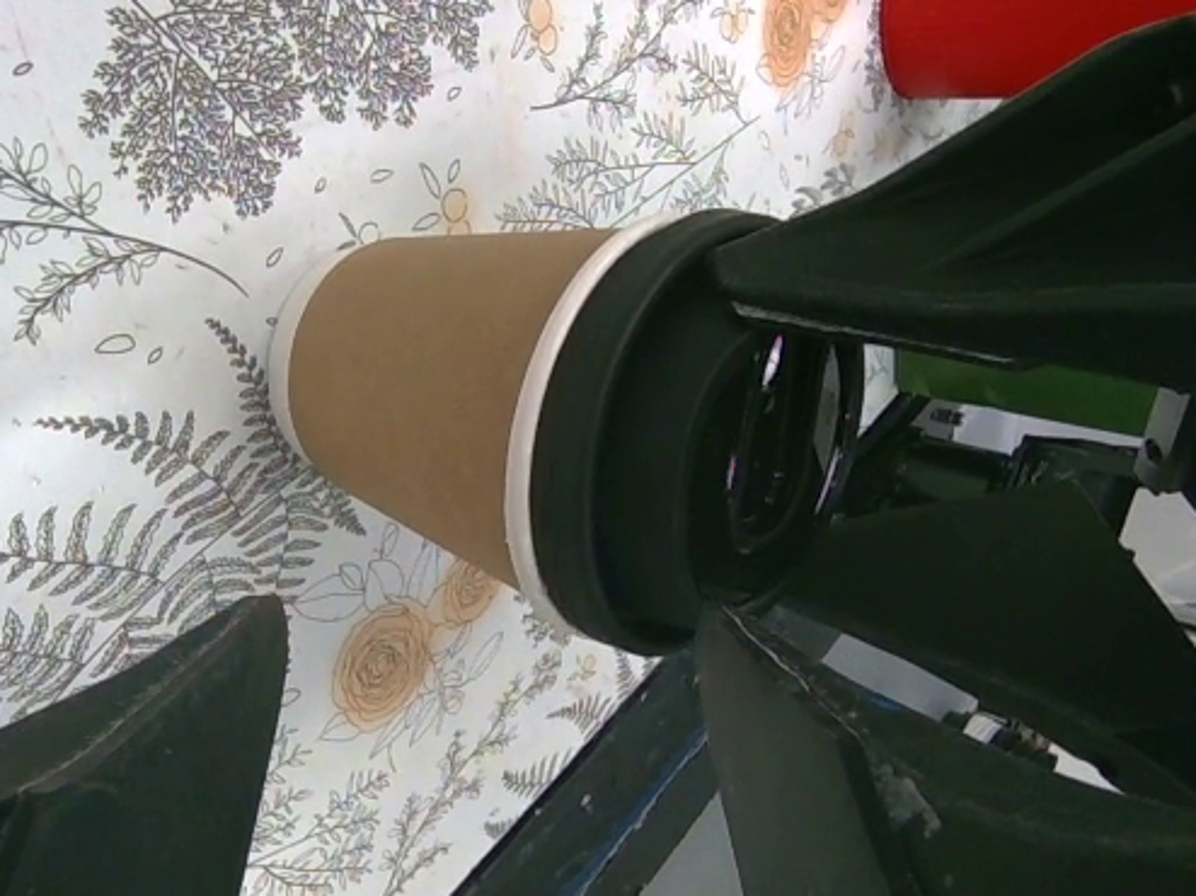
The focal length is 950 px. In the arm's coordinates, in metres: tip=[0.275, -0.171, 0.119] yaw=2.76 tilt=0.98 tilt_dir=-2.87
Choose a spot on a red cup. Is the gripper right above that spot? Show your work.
Red cup: pixel (993, 1)
Spot straight below the gripper: (143, 487)
Error right in the image ≈ 0.373 m
Error up in the image ≈ 0.136 m
Image right, in the arm's axes = (cos(yaw), sin(yaw)) = (cos(2.76), sin(2.76)) = (-0.928, 0.372)
Image up, in the arm's axes = (-sin(yaw), cos(yaw)) = (-0.372, -0.928)
Move = error right * image right + error up * image up = 0.373 * (-0.928, 0.372) + 0.136 * (-0.372, -0.928) = (-0.397, 0.013) m
New position = tip + move = (0.275, -0.171) + (-0.397, 0.013) = (-0.122, -0.158) m
Length of the move = sqrt((-0.397)^2 + 0.013^2) = 0.397 m
Lined up (within 0.02 m)? 0.397 >= 0.02, so no
